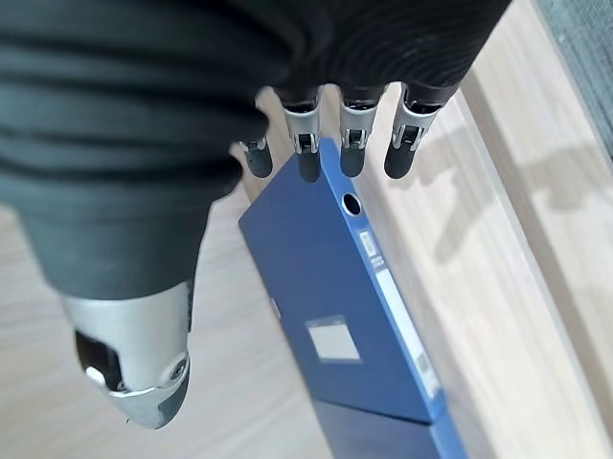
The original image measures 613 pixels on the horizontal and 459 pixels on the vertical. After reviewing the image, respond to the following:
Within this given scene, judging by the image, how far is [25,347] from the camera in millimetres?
339

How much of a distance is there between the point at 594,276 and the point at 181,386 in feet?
2.15

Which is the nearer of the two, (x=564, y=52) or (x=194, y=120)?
(x=194, y=120)

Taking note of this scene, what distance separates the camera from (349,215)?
0.32 metres

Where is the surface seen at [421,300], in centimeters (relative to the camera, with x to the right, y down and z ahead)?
(13.3, 5.7, 30.9)

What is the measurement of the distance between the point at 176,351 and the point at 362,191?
289 millimetres

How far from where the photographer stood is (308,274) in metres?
0.39

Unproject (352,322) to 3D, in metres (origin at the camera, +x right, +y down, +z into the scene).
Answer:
(0.071, 0.092, 0.355)

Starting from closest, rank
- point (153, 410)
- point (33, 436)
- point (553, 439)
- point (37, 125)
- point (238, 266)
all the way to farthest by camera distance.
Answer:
point (37, 125) < point (153, 410) < point (553, 439) < point (33, 436) < point (238, 266)

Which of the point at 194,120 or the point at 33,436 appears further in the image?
the point at 33,436

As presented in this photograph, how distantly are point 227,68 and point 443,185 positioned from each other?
10.08 inches

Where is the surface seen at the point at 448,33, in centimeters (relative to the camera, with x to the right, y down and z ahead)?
(3.2, -4.4, 6.2)

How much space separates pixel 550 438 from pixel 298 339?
0.29 m

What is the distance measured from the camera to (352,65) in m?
0.07

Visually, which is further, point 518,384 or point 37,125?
point 518,384

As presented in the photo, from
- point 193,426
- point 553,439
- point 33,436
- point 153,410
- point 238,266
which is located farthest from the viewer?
point 238,266

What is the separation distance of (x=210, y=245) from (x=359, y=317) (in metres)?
0.24

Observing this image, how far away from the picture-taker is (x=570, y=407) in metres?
0.24

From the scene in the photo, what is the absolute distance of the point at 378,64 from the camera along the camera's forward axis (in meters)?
0.07

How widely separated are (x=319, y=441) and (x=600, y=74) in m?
0.72

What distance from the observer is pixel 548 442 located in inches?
10.05

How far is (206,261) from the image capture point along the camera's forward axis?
44.1 centimetres

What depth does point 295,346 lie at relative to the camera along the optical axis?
1.532 ft
